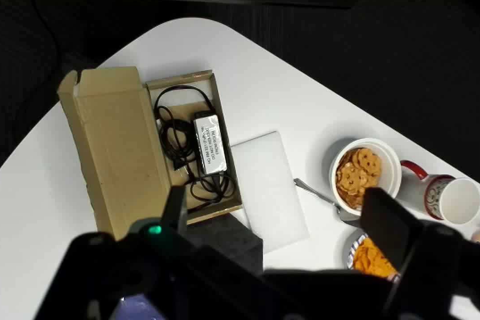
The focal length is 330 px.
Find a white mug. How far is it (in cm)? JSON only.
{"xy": [441, 195], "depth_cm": 58.6}
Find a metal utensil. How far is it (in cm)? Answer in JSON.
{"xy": [348, 218], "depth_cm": 68.2}
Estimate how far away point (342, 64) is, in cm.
144.7
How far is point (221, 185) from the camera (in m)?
0.643
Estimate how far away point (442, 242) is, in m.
0.107
